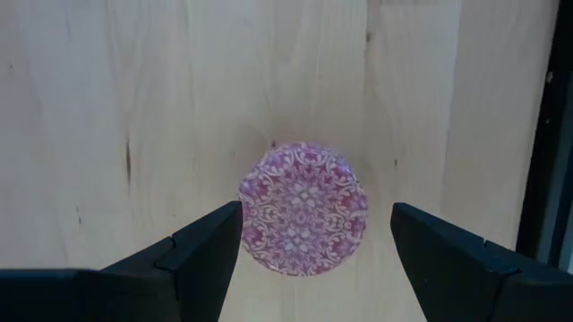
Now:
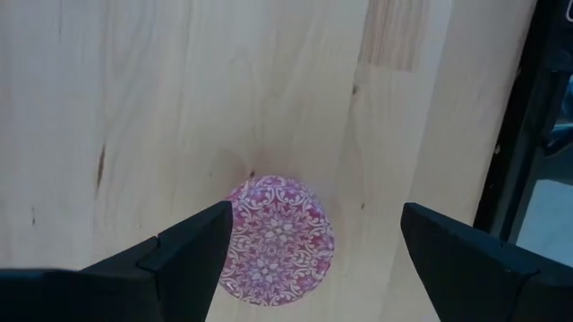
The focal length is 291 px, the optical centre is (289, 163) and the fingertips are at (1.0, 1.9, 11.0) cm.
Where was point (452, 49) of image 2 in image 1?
out of view
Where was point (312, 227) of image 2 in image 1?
[340, 187]
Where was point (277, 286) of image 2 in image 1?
[312, 255]
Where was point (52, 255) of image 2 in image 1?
[101, 249]
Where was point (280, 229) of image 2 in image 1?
[306, 193]
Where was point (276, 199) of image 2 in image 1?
[296, 161]
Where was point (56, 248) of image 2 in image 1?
[104, 242]
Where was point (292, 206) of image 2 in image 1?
[314, 167]
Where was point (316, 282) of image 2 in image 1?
[353, 246]
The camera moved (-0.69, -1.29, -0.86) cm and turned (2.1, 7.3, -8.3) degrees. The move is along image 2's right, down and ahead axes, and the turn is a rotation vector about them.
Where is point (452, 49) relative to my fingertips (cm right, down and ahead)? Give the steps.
In image 1: out of view, so can't triangulate
Depth ≈ 16.4 cm
Right of the camera = (x − centre x) × depth / focal length = (452 − 289) × 16.4 / 291 = 9.2 cm
Down from the camera = (y − centre y) × depth / focal length = (49 − 163) × 16.4 / 291 = -6.4 cm
Offset = (right, down, depth) − fingertips = (9.2, -6.4, 16.4) − (1.0, 1.9, 11.0) = (8.2, -8.3, 5.4) cm
If I closed now, would that point be between the fingertips? no
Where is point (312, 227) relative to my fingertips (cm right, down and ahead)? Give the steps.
In image 1: (340, 187)
Lens distortion: small
Corrected for the turn = (340, 187) rotated by (-2.1, -7.3, 8.3) degrees = (298, 202)
Shift in y = 202 − 227 = -25 px
Pixels from centre = 202 − 163 = 39 px
Depth = (focal length × move down − pixels from centre × move ahead) / shift = (291 × (-1.29) − 39 × (-0.86)) / (-25) = (-375.39 − (-33.54)) / (-25) = -341.85 / (-25) = 13.7 cm
Right of the camera = (x − centre x) × depth / focal length = (312 − 289) × 13.7 / 291 = 1.1 cm
Down from the camera = (y − centre y) × depth / focal length = (227 − 163) × 13.7 / 291 = 3.0 cm
Offset = (right, down, depth) − fingertips = (1.1, 3.0, 13.7) − (1.0, 1.9, 11.0) = (0.1, 1.1, 2.7) cm
If I closed now, would that point be between the fingertips? no
